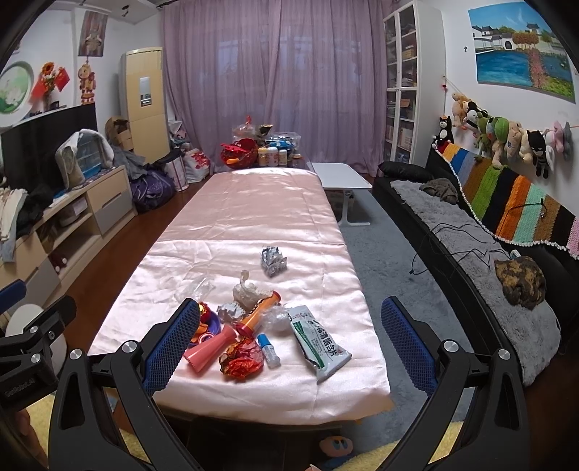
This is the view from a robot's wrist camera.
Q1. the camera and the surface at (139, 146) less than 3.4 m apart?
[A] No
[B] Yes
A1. B

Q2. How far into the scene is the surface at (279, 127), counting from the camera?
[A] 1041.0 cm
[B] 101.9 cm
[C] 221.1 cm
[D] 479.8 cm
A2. C

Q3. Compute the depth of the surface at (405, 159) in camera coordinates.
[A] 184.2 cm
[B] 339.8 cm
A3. A

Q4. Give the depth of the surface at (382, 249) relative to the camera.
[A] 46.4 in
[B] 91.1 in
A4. A

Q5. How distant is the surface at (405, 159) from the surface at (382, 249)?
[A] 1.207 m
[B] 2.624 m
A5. A

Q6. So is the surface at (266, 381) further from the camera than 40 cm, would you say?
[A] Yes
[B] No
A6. B

